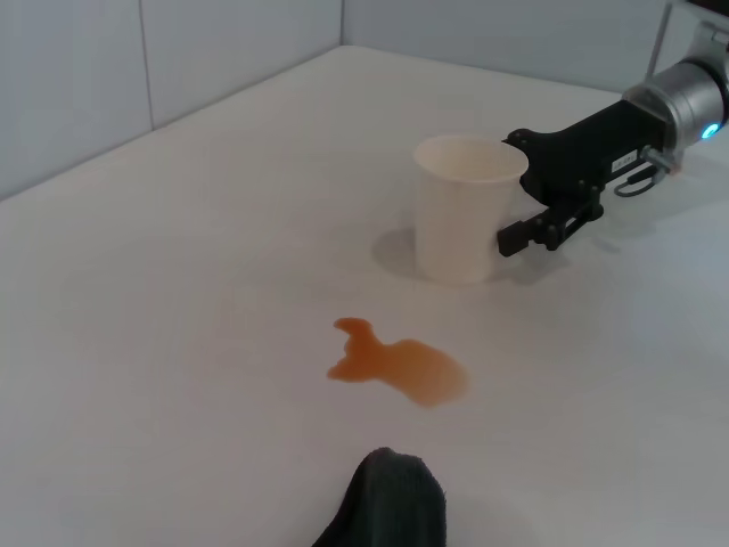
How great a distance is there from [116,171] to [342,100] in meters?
0.275

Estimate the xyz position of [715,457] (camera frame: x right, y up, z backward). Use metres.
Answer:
(0.178, -0.090, -0.347)

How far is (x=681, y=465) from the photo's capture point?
34.1 centimetres

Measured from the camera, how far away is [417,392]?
1.215ft

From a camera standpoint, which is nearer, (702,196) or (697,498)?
(697,498)

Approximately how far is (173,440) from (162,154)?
13.13 inches

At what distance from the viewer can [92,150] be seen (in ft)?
1.896

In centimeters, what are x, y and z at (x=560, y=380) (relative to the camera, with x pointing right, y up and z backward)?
(11.3, -5.8, -38.8)

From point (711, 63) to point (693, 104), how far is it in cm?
3.4

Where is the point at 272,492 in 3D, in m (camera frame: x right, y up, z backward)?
(-0.037, -0.096, -0.309)

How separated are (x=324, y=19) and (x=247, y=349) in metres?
0.593

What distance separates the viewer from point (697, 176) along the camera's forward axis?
2.101ft

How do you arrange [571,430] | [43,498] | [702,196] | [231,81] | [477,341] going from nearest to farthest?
[43,498]
[571,430]
[477,341]
[702,196]
[231,81]

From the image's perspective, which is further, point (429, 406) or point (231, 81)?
point (231, 81)

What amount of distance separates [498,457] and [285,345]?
0.434ft

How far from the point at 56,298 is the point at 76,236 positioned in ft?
0.241

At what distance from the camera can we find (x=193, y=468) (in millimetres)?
318

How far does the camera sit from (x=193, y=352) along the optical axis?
0.384 metres

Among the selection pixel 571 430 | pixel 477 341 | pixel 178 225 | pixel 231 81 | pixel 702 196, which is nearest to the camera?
pixel 571 430

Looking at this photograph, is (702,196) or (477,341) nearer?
(477,341)

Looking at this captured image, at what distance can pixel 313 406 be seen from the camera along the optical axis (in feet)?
1.170

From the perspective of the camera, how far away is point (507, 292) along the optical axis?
45.7 cm

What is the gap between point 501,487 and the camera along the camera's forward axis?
322 millimetres
